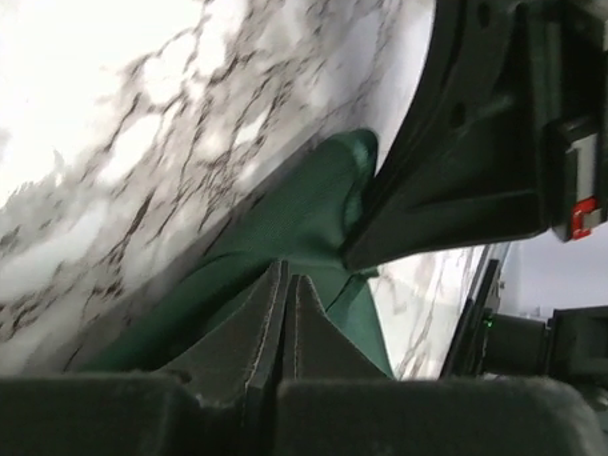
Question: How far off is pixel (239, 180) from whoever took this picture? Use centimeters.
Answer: Pixel (239, 180) sits about 16.2cm away.

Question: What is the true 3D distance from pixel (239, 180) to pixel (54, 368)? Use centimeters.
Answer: roughly 7.5cm

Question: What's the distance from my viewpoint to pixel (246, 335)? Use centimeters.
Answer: Maybe 9.8cm.

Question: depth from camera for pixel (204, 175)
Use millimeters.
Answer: Looks like 148mm.

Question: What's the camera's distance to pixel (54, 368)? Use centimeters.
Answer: Maybe 11.2cm.

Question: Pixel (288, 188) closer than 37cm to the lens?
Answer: yes

